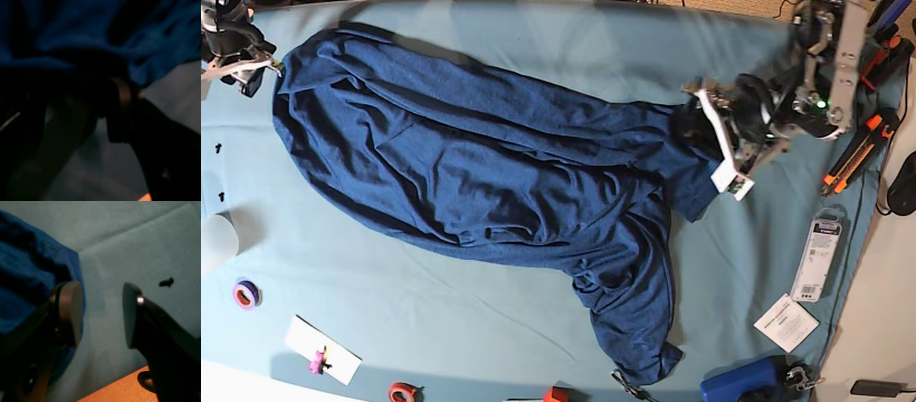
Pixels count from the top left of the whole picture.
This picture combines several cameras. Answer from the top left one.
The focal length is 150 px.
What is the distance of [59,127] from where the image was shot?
0.118 meters

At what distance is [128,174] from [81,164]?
0.181ft

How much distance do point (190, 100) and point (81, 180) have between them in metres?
0.145

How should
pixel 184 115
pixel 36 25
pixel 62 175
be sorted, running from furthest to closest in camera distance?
pixel 184 115, pixel 62 175, pixel 36 25

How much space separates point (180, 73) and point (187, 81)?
0.014 meters

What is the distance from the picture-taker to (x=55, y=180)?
0.421ft

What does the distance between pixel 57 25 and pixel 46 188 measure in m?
0.130

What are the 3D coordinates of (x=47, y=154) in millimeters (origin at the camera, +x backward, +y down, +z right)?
(-120, 45, -44)

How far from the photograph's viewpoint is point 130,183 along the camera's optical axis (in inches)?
6.50

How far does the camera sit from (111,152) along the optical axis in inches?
5.88

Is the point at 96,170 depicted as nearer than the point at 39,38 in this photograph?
No

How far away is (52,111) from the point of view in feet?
0.367

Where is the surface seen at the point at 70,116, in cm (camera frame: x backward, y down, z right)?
(-11.9, 1.3, -2.5)

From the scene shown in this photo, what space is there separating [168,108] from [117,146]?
6.8cm

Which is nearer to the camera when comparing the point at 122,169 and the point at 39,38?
the point at 39,38

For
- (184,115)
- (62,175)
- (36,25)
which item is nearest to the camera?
(36,25)

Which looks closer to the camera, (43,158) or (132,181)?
(43,158)

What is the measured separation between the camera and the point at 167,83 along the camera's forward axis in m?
0.162

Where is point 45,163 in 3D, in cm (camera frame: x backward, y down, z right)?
(-12.1, 5.2, -4.6)

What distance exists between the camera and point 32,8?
0.089m

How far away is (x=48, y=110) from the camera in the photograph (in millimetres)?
110

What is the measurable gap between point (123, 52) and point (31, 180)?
0.126 metres

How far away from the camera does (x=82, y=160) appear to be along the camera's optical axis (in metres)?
0.137
